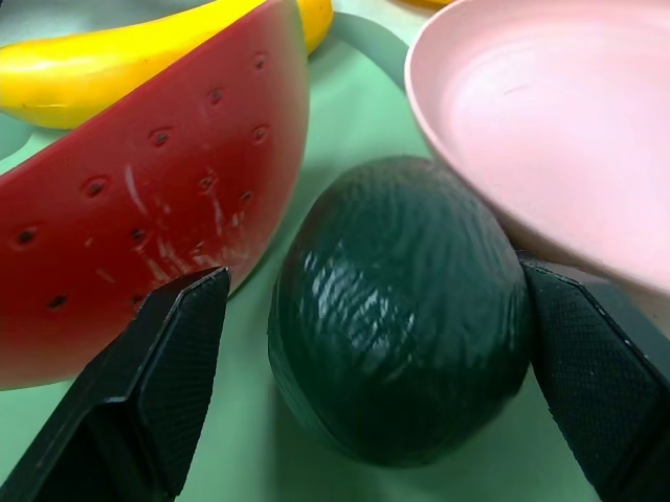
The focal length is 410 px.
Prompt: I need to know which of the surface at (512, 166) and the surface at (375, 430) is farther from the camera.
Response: surface at (512, 166)

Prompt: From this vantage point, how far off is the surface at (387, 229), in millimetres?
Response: 81

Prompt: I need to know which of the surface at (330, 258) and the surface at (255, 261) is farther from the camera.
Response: surface at (255, 261)

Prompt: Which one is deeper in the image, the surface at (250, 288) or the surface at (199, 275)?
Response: surface at (250, 288)

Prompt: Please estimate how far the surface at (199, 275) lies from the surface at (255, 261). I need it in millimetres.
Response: 45

